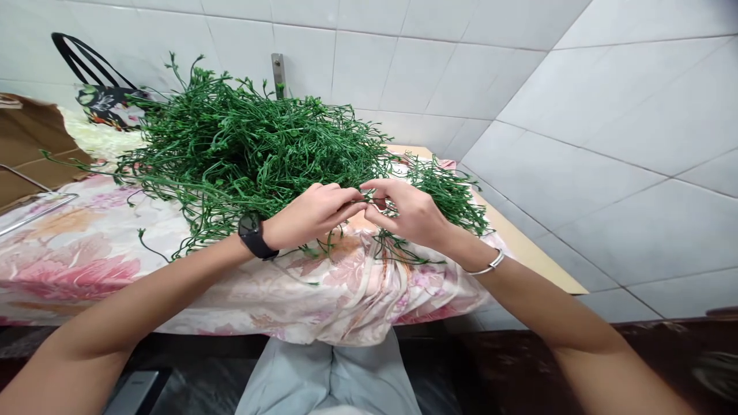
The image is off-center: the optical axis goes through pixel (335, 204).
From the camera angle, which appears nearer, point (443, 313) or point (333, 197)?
point (333, 197)

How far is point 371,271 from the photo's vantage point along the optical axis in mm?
227

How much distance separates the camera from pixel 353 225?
286 millimetres

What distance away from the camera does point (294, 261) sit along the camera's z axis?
0.754 feet

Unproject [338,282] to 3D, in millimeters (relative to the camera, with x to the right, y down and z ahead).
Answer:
(4, 123, 215)

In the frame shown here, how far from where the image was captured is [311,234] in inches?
7.01

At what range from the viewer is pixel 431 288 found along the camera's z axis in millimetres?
216

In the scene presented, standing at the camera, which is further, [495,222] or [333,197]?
[495,222]

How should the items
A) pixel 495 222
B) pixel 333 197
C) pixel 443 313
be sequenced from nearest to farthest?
1. pixel 333 197
2. pixel 443 313
3. pixel 495 222

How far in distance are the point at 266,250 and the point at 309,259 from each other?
0.08 meters

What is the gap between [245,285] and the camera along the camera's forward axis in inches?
8.19

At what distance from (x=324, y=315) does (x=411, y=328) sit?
0.92 meters

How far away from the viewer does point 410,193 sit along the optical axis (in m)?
0.18

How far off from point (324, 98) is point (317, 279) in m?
0.63

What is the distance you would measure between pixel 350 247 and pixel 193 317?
0.37 m

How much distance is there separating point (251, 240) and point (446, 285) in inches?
9.32

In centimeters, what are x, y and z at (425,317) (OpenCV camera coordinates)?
(14.4, 24.1, 29.2)

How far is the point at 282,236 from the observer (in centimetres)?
17.3

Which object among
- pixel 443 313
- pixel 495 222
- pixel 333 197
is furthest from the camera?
pixel 495 222

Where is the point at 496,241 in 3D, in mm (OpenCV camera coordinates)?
(262, 80, 295)

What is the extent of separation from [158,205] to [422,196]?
404 mm

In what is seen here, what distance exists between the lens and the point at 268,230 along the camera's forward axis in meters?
0.17
